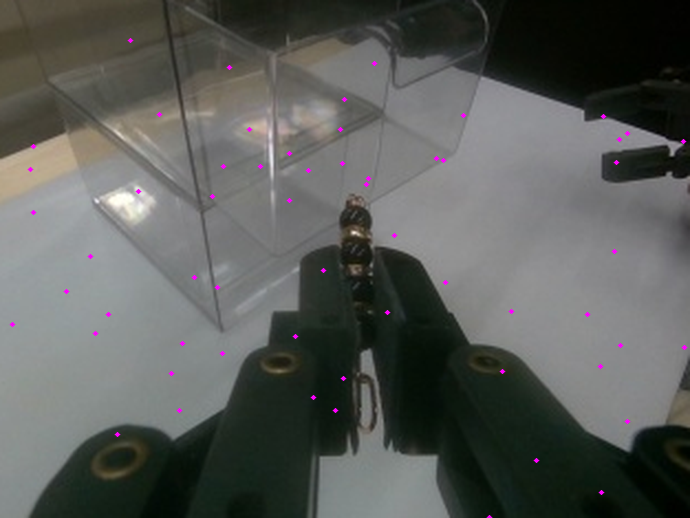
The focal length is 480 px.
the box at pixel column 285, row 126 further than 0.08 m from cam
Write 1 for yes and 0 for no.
1

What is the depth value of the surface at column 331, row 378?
Looks like 0.078 m.

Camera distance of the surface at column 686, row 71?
The surface at column 686, row 71 sits about 0.400 m away.

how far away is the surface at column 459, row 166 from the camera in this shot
That's 0.490 m.

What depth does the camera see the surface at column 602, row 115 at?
Approximately 0.423 m.

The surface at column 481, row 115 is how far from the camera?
The camera is 0.567 m from the surface at column 481, row 115.

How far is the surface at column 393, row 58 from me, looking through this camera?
It's about 0.185 m away.

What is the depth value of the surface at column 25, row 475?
Roughly 0.249 m.

